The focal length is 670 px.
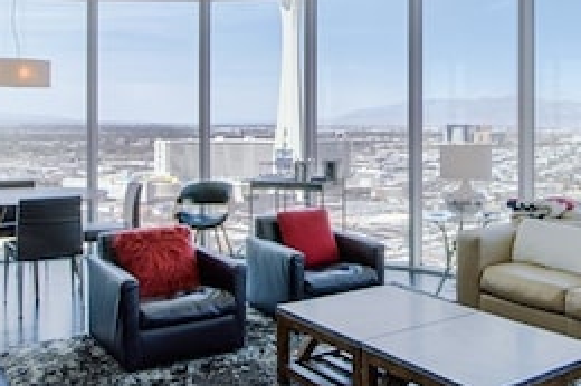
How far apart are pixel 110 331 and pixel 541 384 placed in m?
2.56

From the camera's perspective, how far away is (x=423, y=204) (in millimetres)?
6289

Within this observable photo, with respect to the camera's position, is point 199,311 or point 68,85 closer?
point 199,311

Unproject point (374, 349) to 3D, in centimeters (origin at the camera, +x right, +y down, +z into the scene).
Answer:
(39, 68, 304)

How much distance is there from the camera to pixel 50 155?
7403 millimetres

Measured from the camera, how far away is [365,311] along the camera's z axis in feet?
11.8

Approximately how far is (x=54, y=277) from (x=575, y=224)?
15.0 feet

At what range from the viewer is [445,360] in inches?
111

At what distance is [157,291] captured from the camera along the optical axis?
441 cm

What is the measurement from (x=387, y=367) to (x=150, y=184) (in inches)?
191

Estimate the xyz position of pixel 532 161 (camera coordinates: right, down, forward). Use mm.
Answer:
(2033, -254, 5387)

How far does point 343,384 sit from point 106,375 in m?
1.37

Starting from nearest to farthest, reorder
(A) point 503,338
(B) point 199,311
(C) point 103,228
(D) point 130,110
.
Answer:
1. (A) point 503,338
2. (B) point 199,311
3. (C) point 103,228
4. (D) point 130,110

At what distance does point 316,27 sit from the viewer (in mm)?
6780

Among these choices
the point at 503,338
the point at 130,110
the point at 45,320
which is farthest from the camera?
the point at 130,110

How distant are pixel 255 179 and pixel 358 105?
1231 millimetres

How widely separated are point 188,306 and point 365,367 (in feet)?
4.68

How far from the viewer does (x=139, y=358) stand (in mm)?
4034

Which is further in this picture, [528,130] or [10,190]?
[10,190]

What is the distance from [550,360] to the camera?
2746 mm

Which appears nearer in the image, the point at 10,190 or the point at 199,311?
the point at 199,311

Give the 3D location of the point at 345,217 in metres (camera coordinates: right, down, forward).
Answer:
(0.58, 0.23, 6.79)

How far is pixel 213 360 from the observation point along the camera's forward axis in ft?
13.7
